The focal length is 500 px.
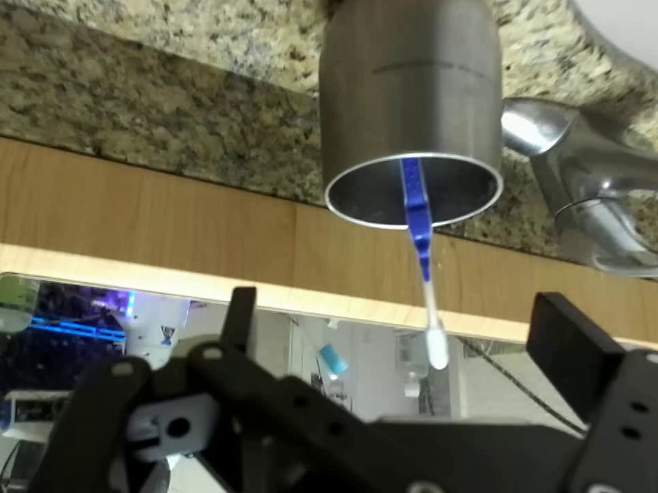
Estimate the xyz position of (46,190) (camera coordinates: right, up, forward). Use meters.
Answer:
(-0.140, 0.028, 0.243)

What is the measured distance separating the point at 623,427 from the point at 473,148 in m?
0.129

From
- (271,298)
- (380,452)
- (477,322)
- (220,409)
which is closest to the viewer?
(380,452)

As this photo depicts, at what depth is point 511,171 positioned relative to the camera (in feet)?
1.314

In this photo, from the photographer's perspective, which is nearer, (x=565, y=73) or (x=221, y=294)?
(x=221, y=294)

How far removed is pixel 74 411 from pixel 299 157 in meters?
0.241

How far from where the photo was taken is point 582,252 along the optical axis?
34.7 cm

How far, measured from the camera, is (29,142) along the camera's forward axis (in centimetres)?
24.7

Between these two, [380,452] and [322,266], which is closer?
[380,452]

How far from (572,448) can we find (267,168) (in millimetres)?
243

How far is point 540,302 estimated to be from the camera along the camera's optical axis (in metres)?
0.159

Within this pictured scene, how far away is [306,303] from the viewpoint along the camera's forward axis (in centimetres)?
30.1

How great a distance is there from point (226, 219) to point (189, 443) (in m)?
0.180

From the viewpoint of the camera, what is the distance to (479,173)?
9.15 inches

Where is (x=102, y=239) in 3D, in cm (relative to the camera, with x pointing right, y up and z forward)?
(-11.4, 0.4, 24.9)

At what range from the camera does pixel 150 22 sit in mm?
280

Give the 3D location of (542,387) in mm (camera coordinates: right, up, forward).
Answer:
(352, -234, 848)

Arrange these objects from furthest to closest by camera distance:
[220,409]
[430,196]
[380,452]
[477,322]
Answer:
1. [477,322]
2. [430,196]
3. [220,409]
4. [380,452]

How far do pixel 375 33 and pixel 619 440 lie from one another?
176mm

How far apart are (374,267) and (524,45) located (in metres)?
0.155

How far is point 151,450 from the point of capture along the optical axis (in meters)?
0.110

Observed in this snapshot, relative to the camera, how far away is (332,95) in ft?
0.718

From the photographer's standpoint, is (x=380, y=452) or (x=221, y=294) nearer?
(x=380, y=452)
